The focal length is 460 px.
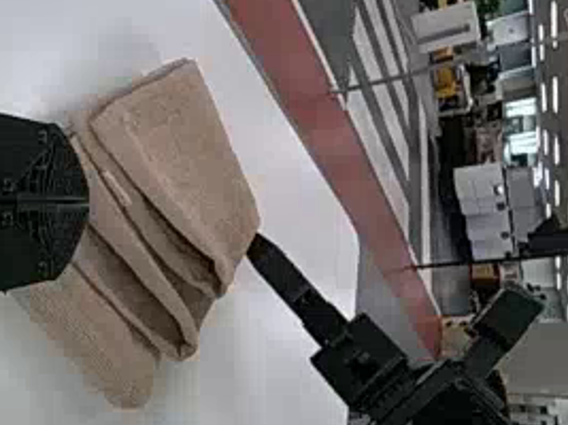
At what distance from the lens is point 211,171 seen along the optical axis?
369 mm

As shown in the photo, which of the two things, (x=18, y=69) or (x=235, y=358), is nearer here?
(x=18, y=69)

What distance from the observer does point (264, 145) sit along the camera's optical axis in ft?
1.897

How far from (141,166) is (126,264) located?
0.067 meters

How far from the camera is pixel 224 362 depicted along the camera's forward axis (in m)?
0.445

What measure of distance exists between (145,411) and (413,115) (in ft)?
22.954

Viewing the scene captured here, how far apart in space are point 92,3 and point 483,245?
373.45 inches

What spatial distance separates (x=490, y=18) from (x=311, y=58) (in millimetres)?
7886

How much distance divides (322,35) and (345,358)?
3.578 m

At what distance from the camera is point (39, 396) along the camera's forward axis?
0.264m

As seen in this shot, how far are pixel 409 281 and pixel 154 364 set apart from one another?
5206mm

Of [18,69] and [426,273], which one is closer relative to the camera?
[18,69]

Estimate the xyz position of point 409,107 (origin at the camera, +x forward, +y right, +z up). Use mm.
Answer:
(6594, 1736, 1479)

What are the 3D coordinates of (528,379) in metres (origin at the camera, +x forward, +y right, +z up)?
(6.058, 3.033, -2.085)

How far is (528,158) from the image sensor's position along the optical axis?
8.669m

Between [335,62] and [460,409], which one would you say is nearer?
[460,409]

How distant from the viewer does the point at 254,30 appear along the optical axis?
2489 millimetres

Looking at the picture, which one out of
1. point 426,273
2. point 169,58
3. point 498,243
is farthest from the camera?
point 498,243

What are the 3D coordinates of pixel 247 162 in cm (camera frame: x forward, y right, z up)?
(53.4, -4.3, 5.8)

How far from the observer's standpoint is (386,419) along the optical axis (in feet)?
1.103

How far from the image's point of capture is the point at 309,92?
3.162m

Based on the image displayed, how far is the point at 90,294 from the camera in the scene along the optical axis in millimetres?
282

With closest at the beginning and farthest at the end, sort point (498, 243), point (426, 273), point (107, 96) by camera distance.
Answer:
1. point (107, 96)
2. point (426, 273)
3. point (498, 243)
